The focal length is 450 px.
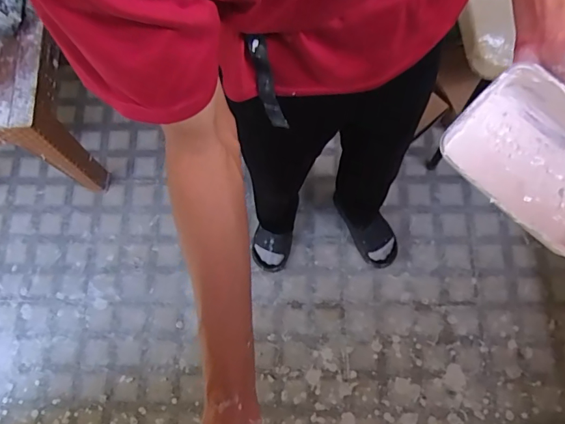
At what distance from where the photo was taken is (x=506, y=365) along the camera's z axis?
52.28 inches

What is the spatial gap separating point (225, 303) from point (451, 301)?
110.9 cm

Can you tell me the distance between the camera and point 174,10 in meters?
0.284

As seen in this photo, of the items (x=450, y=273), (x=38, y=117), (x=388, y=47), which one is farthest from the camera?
(x=450, y=273)

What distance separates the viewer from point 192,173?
43.5cm

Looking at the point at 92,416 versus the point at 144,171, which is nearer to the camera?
the point at 92,416

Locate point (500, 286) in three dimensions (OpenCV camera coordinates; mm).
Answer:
(639, 220, 1390)

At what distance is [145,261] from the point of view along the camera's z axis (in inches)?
54.90

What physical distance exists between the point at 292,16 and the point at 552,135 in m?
0.270

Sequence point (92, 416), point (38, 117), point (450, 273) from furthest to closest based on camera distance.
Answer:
1. point (450, 273)
2. point (92, 416)
3. point (38, 117)

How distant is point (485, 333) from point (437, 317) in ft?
0.453

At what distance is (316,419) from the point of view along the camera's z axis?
1.284 metres

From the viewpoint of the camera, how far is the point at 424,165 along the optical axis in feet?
4.901

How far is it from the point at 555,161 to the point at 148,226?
1.222 m

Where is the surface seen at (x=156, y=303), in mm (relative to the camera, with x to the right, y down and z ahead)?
(-389, 278, 1364)

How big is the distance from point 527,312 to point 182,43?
4.501 ft

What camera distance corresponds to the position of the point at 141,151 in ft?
5.018

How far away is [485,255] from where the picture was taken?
1418 millimetres

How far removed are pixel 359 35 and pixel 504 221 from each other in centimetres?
115.2

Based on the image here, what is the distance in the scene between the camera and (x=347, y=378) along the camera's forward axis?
1.320 m

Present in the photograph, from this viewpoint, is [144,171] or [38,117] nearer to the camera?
[38,117]

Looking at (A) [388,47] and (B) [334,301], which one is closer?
(A) [388,47]

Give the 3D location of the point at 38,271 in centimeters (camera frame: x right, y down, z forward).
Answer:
(-76.8, 18.8, 137.9)
